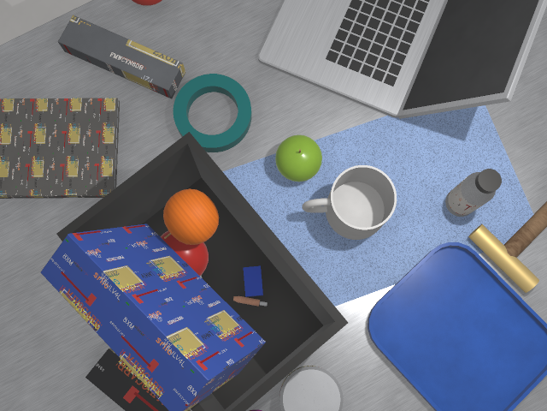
[INFO] farther one between the bottle located at (473, 192) and the box located at (153, 312): the bottle
[INFO] pixel (202, 256) observed depth: 85.9 cm
[INFO] camera-to-mug located at (357, 202) distance: 96.2 cm
[INFO] the box located at (153, 312) to the mug located at (357, 202) straight line: 38.9 cm
[INFO] camera-to-book located at (41, 148) distance: 96.8 cm
[INFO] camera-to-pixel (494, 283) distance: 94.0 cm
